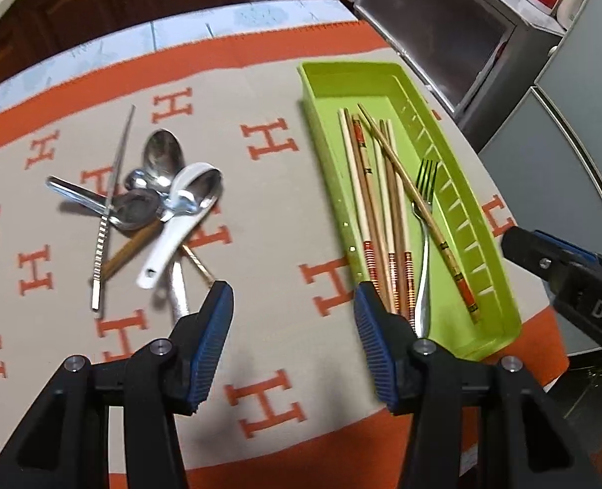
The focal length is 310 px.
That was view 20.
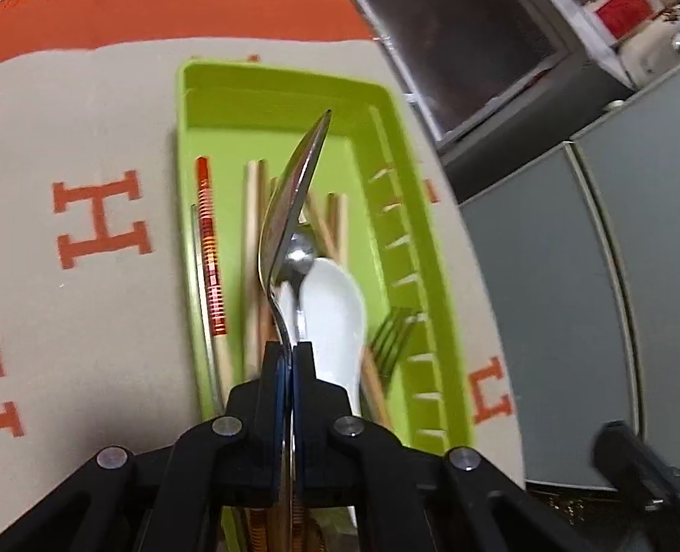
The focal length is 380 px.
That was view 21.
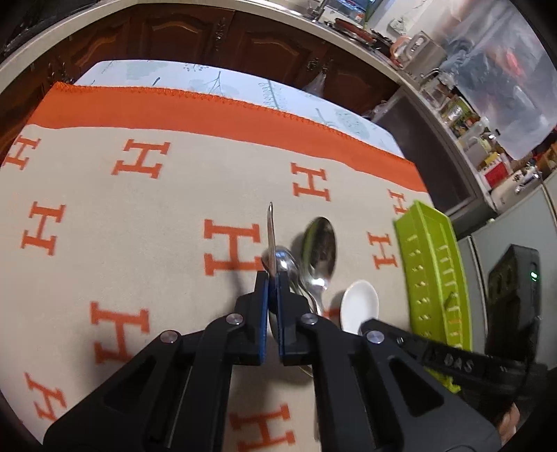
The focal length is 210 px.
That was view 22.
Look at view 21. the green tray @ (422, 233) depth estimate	0.182 m
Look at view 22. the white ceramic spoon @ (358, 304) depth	0.174 m
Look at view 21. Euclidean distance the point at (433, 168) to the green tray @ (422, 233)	0.072 m
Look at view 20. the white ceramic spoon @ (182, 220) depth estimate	0.237 m
